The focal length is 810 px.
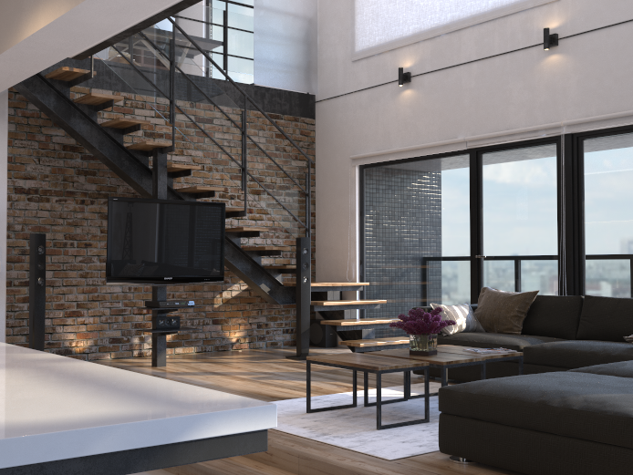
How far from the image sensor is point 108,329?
781cm

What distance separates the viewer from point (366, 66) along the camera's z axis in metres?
8.97

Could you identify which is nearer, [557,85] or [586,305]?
[586,305]

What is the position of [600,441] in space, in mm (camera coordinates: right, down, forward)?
(1109, 800, 3245)

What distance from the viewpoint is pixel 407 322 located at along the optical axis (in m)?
5.04

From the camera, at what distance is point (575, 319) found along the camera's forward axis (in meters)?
6.39

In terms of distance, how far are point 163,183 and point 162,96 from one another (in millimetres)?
792

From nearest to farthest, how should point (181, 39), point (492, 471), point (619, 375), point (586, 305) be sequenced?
point (492, 471) → point (619, 375) → point (586, 305) → point (181, 39)

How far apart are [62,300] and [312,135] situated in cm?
361

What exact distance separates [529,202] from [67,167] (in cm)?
430

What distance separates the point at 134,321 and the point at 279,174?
207 cm

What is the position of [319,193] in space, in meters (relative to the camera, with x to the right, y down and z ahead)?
(0.03, -0.51, 9.53)

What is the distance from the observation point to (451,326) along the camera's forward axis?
6519 mm

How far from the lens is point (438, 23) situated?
8.17 metres

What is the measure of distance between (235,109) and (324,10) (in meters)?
2.49

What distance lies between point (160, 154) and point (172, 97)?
0.54 metres

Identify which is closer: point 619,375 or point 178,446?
point 178,446

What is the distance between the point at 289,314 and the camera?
928 cm

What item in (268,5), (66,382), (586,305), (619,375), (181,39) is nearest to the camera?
(66,382)

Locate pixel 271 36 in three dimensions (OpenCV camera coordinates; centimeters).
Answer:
(-51, -228, 914)

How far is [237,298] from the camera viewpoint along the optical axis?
882 cm

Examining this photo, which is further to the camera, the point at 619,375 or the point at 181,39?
the point at 181,39

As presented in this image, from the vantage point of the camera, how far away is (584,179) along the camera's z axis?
7020 mm
